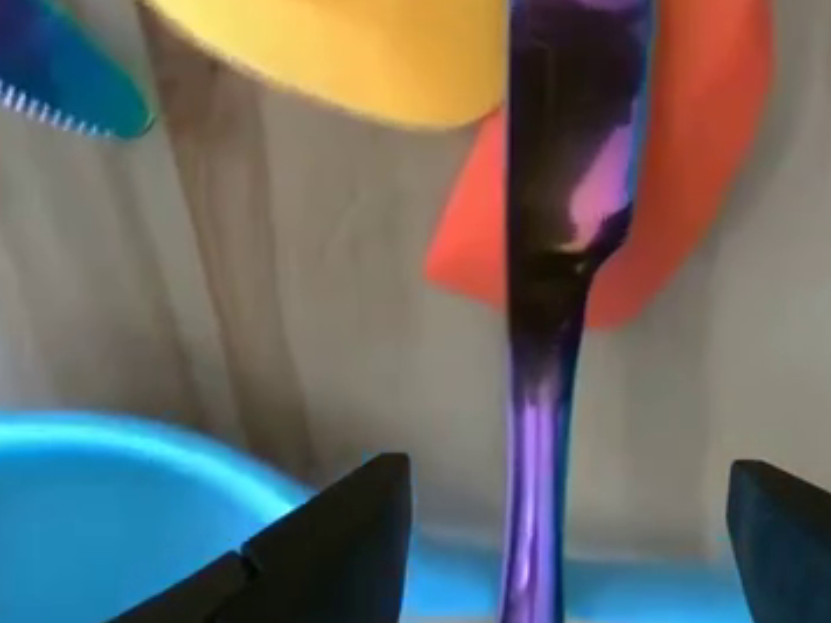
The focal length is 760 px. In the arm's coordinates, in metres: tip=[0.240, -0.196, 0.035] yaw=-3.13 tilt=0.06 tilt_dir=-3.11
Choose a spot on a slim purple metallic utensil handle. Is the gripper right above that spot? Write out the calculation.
Slim purple metallic utensil handle: at (540, 481)
Spot straight below the gripper: (554, 454)
Error right in the picture ~ -0.002 m
Error up in the picture ~ -0.004 m
Picture right, in the arm's axes = (cos(yaw), sin(yaw)) = (cos(-3.13), sin(-3.13)) = (-1.000, -0.012)
Picture up, in the arm's axes = (-sin(yaw), cos(yaw)) = (0.012, -1.000)
Move = error right * picture right + error up * picture up = -0.002 * (-1.000, -0.012) + (-0.004) * (0.012, -1.000) = (0.002, 0.004) m
Goal = tip + move = (0.240, -0.196) + (0.002, 0.004) = (0.242, -0.192) m
Distance to move = sqrt(0.002**2 + 0.004**2) = 0.004 m
Lined up (within 0.02 m)? 0.004 < 0.02, so yes
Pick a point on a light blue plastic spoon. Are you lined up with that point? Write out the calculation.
Light blue plastic spoon: at (24, 516)
Spot straight below the gripper: (554, 454)
Error right in the picture ~ -0.096 m
Error up in the picture ~ -0.016 m
Picture right, in the arm's axes = (cos(yaw), sin(yaw)) = (cos(-3.13), sin(-3.13)) = (-1.000, -0.012)
Picture up, in the arm's axes = (-sin(yaw), cos(yaw)) = (0.012, -1.000)
Move = error right * picture right + error up * picture up = -0.096 * (-1.000, -0.012) + (-0.016) * (0.012, -1.000) = (0.096, 0.017) m
Goal = tip + move = (0.240, -0.196) + (0.096, 0.017) = (0.336, -0.179) m
Distance to move = sqrt(0.096**2 + 0.017**2) = 0.097 m
Lined up (within 0.02 m)? 0.097 >= 0.02, so no
